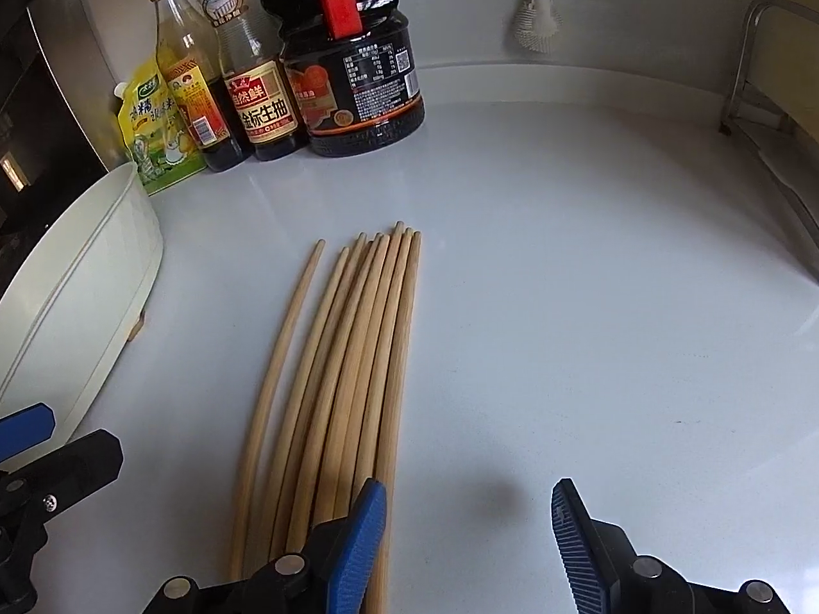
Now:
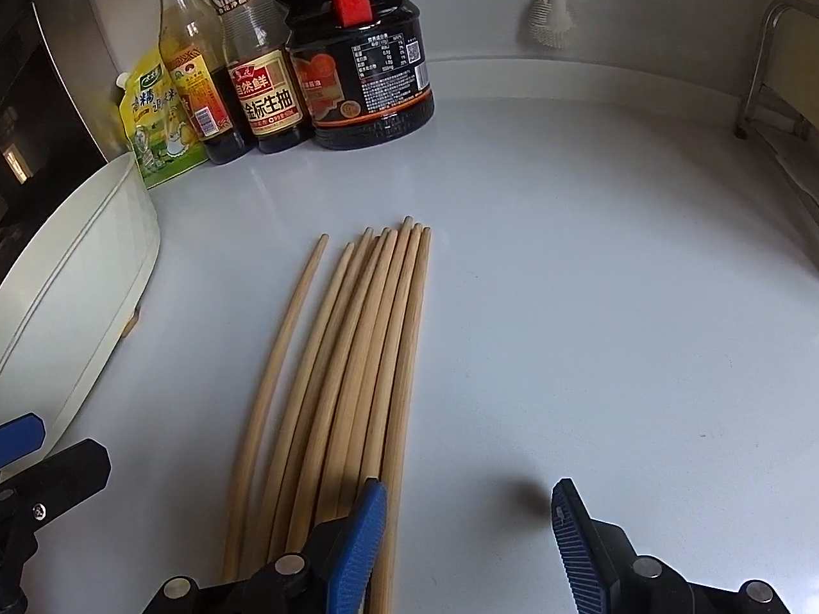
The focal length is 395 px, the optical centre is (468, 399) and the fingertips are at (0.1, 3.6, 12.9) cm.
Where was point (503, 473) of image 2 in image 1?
[497, 471]
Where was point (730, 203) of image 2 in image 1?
[712, 201]
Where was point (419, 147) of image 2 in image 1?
[411, 153]
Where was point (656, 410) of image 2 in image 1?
[644, 407]
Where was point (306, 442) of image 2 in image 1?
[305, 441]
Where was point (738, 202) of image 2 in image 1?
[721, 200]
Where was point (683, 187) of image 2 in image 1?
[665, 187]
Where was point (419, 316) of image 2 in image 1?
[410, 315]
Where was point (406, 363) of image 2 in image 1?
[399, 362]
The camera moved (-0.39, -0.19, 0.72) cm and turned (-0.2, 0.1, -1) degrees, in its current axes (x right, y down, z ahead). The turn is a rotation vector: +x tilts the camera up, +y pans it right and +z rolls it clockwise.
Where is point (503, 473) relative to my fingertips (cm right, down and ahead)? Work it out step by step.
In image 1: (497, 471)
Lens distortion: small
With the camera's turn undone = (497, 471) rotated by (0.2, -0.1, 1) degrees = (495, 470)
Shift in x = 495 - 503 = -8 px, too small to triangulate
Depth by eye ≈ 13.2 cm
Right of the camera = (x - centre x) × depth / focal length = (503 - 468) × 13.2 / 395 = 1.2 cm
Down from the camera = (y - centre y) × depth / focal length = (473 - 399) × 13.2 / 395 = 2.5 cm
Offset = (right, down, depth) - fingertips = (1.2, 2.5, 13.2) - (0.1, 3.6, 12.9) = (1.1, -1.1, 0.3) cm
Between the fingers? maybe
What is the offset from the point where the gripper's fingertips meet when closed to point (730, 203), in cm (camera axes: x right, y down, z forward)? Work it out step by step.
In image 1: (712, 201)
Lens distortion: too large to triangulate
Depth by eye ≈ 19.2 cm
Right of the camera ≈ 17.1 cm
Down from the camera ≈ -12.8 cm
Offset = (right, down, depth) - fingertips = (17.1, -12.8, 19.2) - (0.1, 3.6, 12.9) = (17.0, -16.4, 6.3) cm
Between the fingers? no
